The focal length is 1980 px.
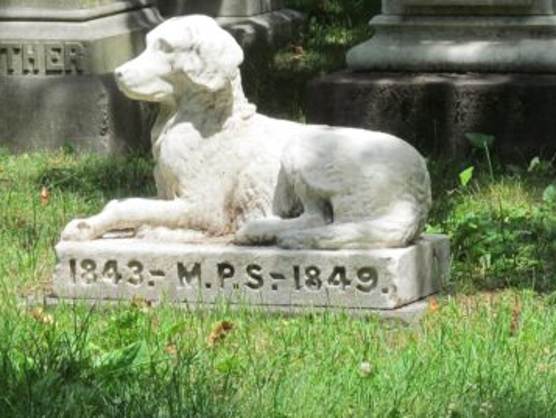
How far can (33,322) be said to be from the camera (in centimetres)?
631

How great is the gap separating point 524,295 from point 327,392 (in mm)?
1498

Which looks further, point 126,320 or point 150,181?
point 150,181

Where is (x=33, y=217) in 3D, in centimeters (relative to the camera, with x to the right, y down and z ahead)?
(-101, 4, 816)

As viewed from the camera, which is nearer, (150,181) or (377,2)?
(150,181)

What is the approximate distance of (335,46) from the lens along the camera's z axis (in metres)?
12.1

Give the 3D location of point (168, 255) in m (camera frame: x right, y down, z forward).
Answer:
(-0.37, 0.15, 6.68)

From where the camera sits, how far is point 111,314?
653 centimetres

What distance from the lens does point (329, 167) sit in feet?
21.6

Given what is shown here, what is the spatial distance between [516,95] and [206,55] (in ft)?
10.3

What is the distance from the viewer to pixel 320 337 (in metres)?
6.15

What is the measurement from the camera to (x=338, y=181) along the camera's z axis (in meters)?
6.54

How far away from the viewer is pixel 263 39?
11.8 metres

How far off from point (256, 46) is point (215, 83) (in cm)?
500

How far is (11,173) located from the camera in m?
9.31

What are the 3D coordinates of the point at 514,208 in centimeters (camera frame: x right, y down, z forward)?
(99, 0, 835)

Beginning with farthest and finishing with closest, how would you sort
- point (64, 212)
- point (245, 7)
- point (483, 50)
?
point (245, 7) → point (483, 50) → point (64, 212)

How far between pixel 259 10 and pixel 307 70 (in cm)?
88

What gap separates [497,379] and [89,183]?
12.1ft

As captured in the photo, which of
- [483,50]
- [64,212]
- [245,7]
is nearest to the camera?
[64,212]

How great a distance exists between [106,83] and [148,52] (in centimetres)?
307

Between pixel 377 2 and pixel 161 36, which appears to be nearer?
pixel 161 36

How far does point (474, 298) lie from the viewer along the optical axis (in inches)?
270
